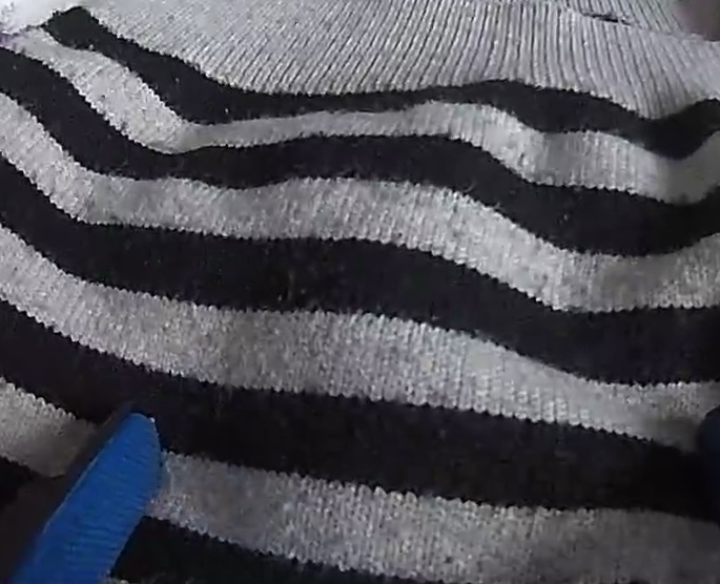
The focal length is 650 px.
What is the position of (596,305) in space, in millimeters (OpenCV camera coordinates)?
(43, 3, 114)

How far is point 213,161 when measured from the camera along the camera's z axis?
142 mm

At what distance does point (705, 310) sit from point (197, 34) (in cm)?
14.9

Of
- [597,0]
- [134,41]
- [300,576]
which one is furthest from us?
[597,0]

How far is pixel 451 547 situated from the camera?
0.306 feet

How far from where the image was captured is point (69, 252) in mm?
132

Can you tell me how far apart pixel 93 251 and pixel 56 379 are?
0.03 m

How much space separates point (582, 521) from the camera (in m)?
0.09

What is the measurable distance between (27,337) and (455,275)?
85 mm

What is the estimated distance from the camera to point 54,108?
143mm

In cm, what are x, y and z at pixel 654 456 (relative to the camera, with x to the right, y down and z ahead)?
(4.7, 2.8, 9.6)

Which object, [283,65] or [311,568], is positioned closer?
[311,568]

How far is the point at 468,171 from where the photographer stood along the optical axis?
0.409 feet

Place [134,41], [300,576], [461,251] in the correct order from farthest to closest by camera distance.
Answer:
1. [134,41]
2. [461,251]
3. [300,576]

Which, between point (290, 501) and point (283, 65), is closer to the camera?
point (290, 501)

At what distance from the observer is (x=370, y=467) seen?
0.10 metres

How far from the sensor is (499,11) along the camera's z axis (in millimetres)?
173

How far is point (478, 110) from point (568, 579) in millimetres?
96

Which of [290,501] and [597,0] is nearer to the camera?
[290,501]

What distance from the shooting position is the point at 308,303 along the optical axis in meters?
0.12

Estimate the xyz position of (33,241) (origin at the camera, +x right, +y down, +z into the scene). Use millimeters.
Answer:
(-72, -10, 130)

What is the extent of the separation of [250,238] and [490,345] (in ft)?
0.17

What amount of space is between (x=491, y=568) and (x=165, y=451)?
0.06m
